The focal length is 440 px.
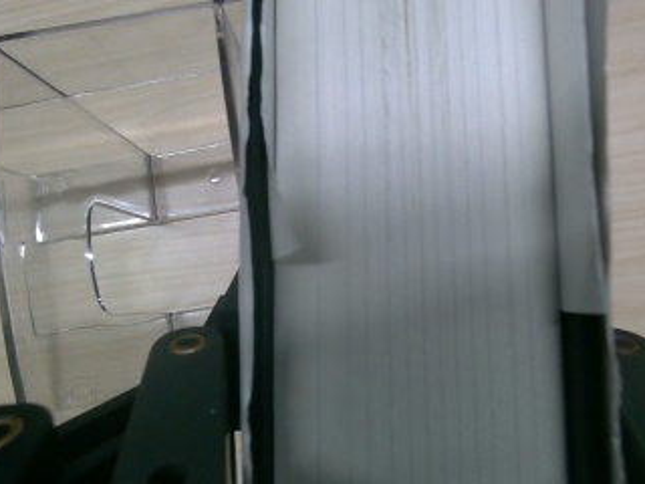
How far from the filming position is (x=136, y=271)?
258mm

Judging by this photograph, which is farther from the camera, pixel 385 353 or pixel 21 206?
pixel 21 206

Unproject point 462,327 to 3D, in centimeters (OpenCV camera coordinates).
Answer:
(2.0, 1.2, 6.3)

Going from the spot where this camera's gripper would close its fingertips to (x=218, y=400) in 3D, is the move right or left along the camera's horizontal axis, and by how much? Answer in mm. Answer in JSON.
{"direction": "left", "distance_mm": 28}

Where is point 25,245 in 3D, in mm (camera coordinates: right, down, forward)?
(-174, 2, 260)

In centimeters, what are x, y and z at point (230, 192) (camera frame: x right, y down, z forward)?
(-5.4, -2.9, 25.9)

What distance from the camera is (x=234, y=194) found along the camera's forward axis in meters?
0.259

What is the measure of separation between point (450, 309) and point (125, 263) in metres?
0.236

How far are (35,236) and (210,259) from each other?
4.11 inches

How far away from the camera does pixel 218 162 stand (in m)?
0.261

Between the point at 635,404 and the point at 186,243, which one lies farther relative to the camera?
the point at 186,243

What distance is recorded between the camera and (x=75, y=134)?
265mm

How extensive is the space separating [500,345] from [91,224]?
257mm

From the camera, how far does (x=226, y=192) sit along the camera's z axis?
259mm

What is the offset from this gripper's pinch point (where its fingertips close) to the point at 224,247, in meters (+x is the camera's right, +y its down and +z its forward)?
(-0.070, -0.005, 0.144)

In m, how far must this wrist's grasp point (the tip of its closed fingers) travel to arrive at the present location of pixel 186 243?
0.172

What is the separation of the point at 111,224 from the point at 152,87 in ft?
0.281

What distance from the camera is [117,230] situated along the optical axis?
26.0cm

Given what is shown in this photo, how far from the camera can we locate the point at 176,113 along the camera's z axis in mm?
264

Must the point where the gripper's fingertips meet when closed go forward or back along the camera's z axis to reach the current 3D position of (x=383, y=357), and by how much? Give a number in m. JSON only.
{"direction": "back", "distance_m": 0.050}

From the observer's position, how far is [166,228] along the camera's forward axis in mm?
259

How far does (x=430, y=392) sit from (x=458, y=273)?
18 millimetres

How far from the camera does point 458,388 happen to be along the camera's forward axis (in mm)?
63

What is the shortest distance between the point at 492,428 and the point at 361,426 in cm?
1.9

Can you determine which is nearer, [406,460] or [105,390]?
[406,460]
